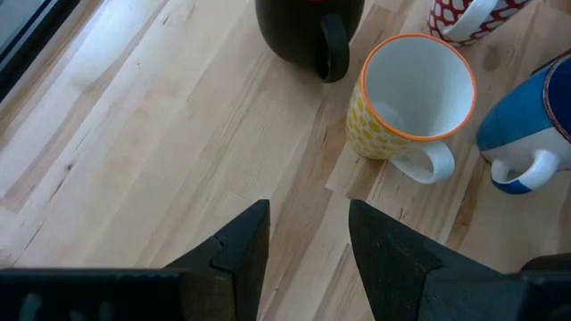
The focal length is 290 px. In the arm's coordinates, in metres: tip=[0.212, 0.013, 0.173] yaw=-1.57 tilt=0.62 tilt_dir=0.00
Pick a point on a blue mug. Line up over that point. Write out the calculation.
Blue mug: at (524, 137)
Going straight down, the gripper lands at: (299, 231)
Gap right in the image ≈ 0.183 m
Gap up in the image ≈ 0.070 m
Image right, in the arm's axes = (cos(yaw), sin(yaw)) = (cos(-1.57), sin(-1.57)) = (0.001, -1.000)
Image up, in the arm's axes = (-sin(yaw), cos(yaw)) = (1.000, 0.001)
Move = gap right * image right + gap up * image up = 0.183 * (0.001, -1.000) + 0.070 * (1.000, 0.001) = (0.070, -0.183) m
Target = tip + move = (0.212, 0.013) + (0.070, -0.183) = (0.282, -0.170) m
Distance to move = sqrt(0.070^2 + (-0.183)^2) = 0.196 m
Lined up to begin with (within 0.02 m)? 0.196 >= 0.02, so no
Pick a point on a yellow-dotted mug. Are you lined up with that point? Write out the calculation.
Yellow-dotted mug: at (413, 98)
Going straight down, the gripper lands at: (299, 231)
Gap right in the image ≈ 0.110 m
Gap up in the image ≈ 0.120 m
Image right, in the arm's axes = (cos(yaw), sin(yaw)) = (cos(-1.57), sin(-1.57)) = (0.001, -1.000)
Image up, in the arm's axes = (-sin(yaw), cos(yaw)) = (1.000, 0.001)
Move = gap right * image right + gap up * image up = 0.110 * (0.001, -1.000) + 0.120 * (1.000, 0.001) = (0.120, -0.110) m
Target = tip + move = (0.212, 0.013) + (0.120, -0.110) = (0.332, -0.097) m
Distance to move = sqrt(0.120^2 + (-0.110)^2) = 0.163 m
Lined up (within 0.02 m)? 0.163 >= 0.02, so no
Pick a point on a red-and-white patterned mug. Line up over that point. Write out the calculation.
Red-and-white patterned mug: at (462, 19)
Going straight down, the gripper lands at: (299, 231)
Gap right in the image ≈ 0.136 m
Gap up in the image ≈ 0.168 m
Image right, in the arm's axes = (cos(yaw), sin(yaw)) = (cos(-1.57), sin(-1.57)) = (0.001, -1.000)
Image up, in the arm's axes = (-sin(yaw), cos(yaw)) = (1.000, 0.001)
Move = gap right * image right + gap up * image up = 0.136 * (0.001, -1.000) + 0.168 * (1.000, 0.001) = (0.168, -0.136) m
Target = tip + move = (0.212, 0.013) + (0.168, -0.136) = (0.380, -0.123) m
Distance to move = sqrt(0.168^2 + (-0.136)^2) = 0.216 m
Lined up to begin with (within 0.02 m)? 0.216 >= 0.02, so no
